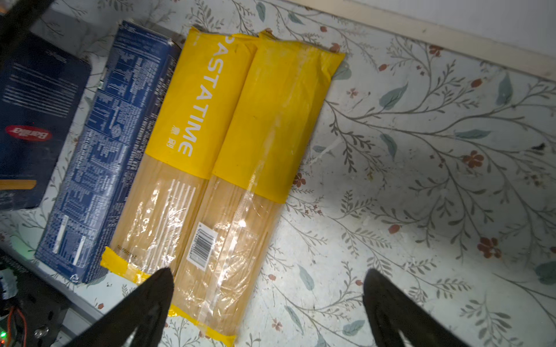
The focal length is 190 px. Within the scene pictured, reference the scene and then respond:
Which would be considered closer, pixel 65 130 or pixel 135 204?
pixel 135 204

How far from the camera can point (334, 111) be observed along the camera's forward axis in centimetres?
20.4

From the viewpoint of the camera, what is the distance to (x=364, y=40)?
0.667ft

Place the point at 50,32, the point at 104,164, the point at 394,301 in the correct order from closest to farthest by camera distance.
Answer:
the point at 394,301 → the point at 104,164 → the point at 50,32

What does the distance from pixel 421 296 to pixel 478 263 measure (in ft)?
0.189

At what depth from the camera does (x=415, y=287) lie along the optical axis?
184 millimetres

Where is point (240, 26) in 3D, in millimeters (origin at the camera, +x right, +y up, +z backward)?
(-34, 156, -226)

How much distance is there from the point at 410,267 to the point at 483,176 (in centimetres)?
10.3

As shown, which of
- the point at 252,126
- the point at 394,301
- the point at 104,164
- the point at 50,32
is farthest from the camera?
the point at 50,32

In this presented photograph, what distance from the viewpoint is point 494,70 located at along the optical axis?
182 mm

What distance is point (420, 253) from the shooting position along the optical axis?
0.185 m

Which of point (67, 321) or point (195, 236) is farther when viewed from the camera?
point (67, 321)

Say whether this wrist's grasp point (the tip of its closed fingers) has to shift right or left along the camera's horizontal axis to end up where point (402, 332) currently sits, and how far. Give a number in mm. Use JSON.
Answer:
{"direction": "right", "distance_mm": 47}

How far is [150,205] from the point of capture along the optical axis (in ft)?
0.672

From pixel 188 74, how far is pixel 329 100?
5.92 inches

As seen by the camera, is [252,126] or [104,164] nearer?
[252,126]

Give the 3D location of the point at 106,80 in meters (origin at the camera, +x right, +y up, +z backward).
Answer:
(-0.178, 0.091, -0.212)

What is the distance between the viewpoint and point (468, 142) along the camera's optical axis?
182 millimetres

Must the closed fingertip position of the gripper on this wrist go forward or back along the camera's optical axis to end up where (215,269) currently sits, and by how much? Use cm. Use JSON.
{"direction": "forward", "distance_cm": 9.1}

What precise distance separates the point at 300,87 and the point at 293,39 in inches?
2.81

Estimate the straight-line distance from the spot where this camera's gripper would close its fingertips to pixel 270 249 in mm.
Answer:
115

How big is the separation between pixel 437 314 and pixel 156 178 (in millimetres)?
300

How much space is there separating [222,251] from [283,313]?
90 mm

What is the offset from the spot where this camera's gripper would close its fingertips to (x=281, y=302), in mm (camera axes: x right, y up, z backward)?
(12, -77, -107)

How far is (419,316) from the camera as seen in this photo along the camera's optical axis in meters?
0.064

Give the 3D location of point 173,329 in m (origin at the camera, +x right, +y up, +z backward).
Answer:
(-0.108, -0.168, -0.220)

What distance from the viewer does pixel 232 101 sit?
0.198 meters
